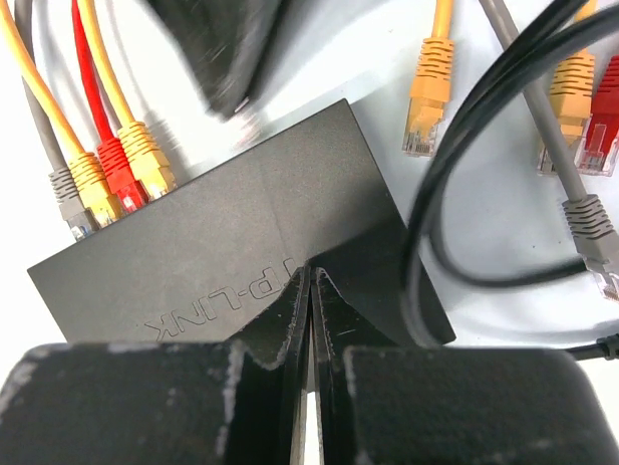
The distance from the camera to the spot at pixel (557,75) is 14.0cm.
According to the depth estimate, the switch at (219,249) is 15.2cm from the camera.
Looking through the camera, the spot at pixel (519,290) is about 15.7cm away.
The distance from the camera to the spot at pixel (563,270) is 15.2cm.
